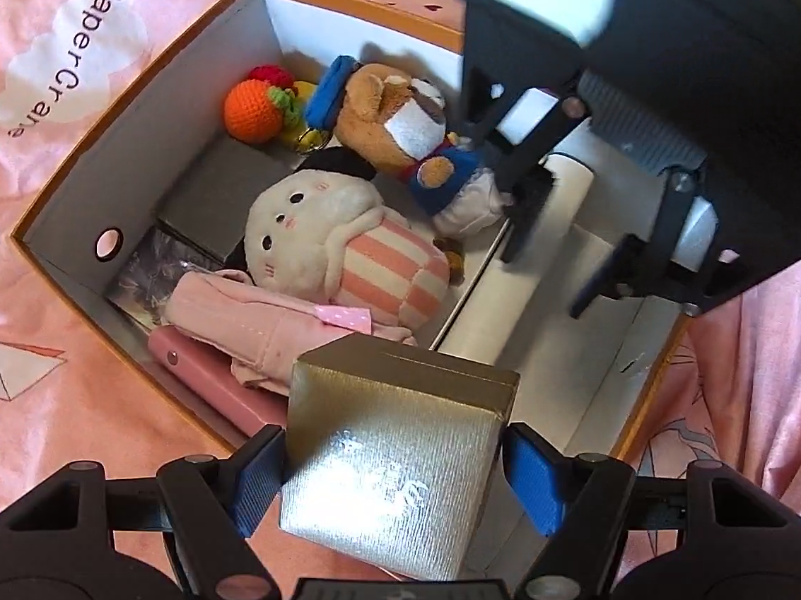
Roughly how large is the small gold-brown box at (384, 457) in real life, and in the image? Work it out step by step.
True size ≈ 6.4 cm
Edges: (358, 558), (413, 347)
Apparent size = √((413 - 358)² + (558 - 347)²) = 218 px
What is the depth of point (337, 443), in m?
0.135
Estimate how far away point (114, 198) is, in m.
0.276
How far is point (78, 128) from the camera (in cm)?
35.1
